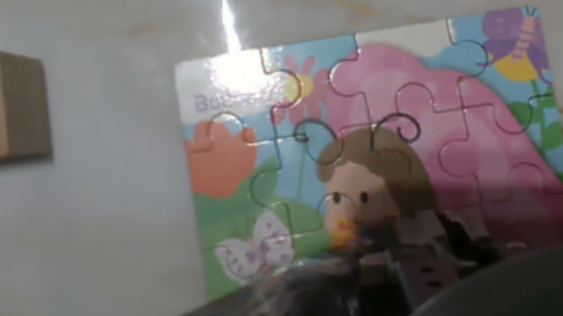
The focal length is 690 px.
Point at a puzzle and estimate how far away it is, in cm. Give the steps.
Location: (360, 128)
Opposite edges: (191, 181), (559, 123)
Apparent size = sqrt((559 - 191)^2 + (181 - 123)^2) = 373 px
Physical size: about 11.9 cm
Depth = focal length * physical size / apparent size = 690 * 11.9 / 373 = 22.0 cm
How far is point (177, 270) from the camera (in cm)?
22.0
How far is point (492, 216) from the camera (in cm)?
22.0
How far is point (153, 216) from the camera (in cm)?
22.1
